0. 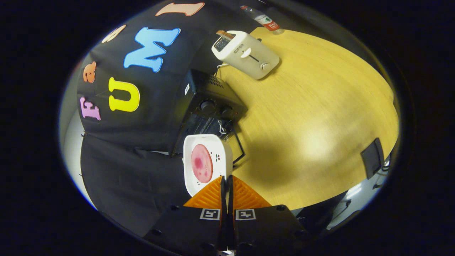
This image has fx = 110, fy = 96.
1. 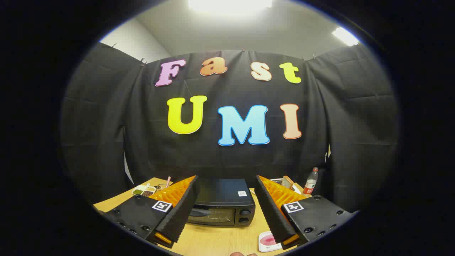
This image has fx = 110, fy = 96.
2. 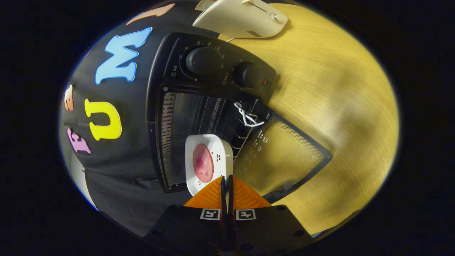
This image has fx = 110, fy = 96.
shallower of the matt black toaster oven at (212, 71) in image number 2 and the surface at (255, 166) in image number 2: The matt black toaster oven at (212, 71) in image number 2.
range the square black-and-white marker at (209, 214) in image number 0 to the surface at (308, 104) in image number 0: 295 mm.
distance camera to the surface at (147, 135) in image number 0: 822 mm.
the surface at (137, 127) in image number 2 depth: 499 mm.
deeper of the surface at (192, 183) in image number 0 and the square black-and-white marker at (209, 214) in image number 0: The surface at (192, 183) in image number 0.
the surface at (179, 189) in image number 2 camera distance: 211 mm.
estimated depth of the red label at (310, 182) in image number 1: 475 mm.
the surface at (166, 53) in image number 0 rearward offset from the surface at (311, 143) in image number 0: 228 mm.
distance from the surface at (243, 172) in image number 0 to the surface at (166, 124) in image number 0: 782 mm.
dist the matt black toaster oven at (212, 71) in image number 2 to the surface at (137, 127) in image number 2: 650 mm.
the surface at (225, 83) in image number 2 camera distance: 135 mm.
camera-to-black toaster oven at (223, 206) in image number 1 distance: 278 mm.
